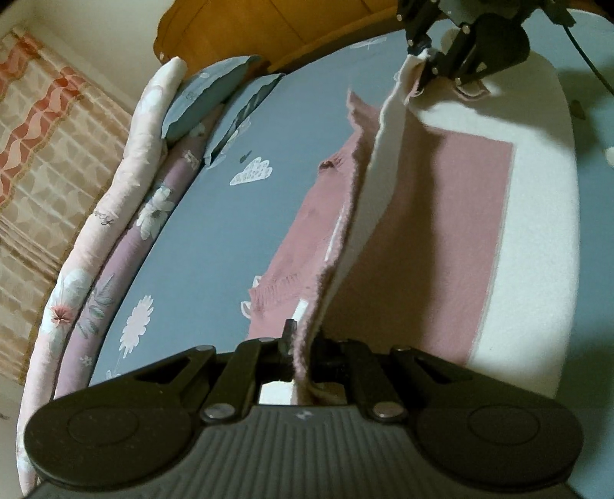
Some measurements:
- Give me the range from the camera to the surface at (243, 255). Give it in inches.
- Approx. 15.0 inches.
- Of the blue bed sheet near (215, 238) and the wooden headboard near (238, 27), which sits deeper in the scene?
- The wooden headboard.
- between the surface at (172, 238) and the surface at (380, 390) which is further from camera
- The surface at (172, 238).
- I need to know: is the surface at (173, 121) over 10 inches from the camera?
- Yes.
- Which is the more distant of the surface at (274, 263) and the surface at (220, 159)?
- The surface at (220, 159).
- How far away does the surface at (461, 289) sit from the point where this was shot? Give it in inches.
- Approx. 6.6 inches.
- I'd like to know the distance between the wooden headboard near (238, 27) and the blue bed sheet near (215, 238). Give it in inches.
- Approx. 33.2 inches.
